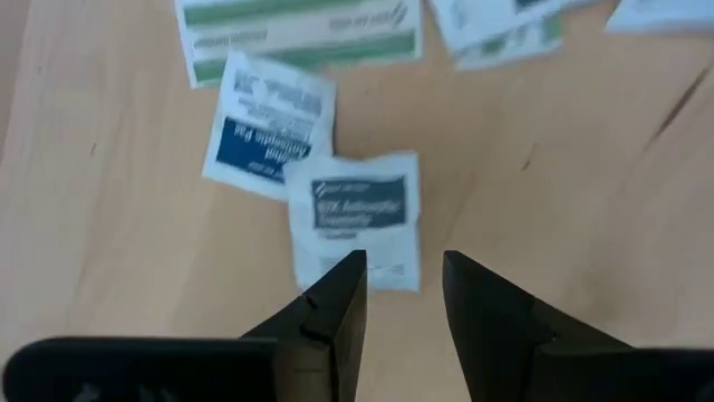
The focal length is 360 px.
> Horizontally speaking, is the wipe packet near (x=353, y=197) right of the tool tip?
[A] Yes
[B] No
[B]
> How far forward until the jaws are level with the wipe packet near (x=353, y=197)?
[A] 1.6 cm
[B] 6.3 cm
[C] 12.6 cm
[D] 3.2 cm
[D]
